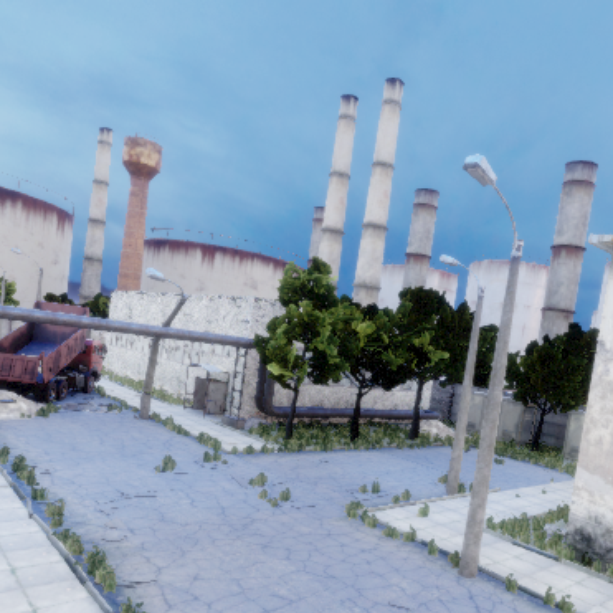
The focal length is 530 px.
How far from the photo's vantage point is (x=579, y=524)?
48.0ft

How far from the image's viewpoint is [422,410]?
4261cm

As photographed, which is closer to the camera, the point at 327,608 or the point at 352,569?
the point at 327,608

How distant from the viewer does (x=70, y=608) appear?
393 inches

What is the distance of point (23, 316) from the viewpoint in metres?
25.2

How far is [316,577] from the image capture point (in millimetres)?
12093

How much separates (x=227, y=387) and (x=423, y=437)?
45.6ft

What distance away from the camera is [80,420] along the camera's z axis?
28835 millimetres

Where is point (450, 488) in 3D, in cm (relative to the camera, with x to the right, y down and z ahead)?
(611, 776, 2101)

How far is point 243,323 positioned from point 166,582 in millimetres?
23998

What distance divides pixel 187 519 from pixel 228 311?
22.0 m

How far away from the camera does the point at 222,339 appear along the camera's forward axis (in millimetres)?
30641

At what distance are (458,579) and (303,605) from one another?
178 inches

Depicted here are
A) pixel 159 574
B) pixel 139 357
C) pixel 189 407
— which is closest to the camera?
pixel 159 574

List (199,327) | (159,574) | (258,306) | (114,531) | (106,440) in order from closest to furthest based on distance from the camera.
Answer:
(159,574) < (114,531) < (106,440) < (258,306) < (199,327)

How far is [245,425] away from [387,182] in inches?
1302

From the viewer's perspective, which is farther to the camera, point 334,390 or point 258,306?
point 334,390

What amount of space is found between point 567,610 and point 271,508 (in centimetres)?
964

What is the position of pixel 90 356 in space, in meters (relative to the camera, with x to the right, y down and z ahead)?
(-14.25, 3.70, 38.03)

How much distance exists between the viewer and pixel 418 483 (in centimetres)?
2253

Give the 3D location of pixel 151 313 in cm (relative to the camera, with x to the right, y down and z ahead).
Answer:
(-1263, 99, 4713)

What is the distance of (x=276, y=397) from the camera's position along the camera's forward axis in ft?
116

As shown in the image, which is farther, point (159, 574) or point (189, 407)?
point (189, 407)
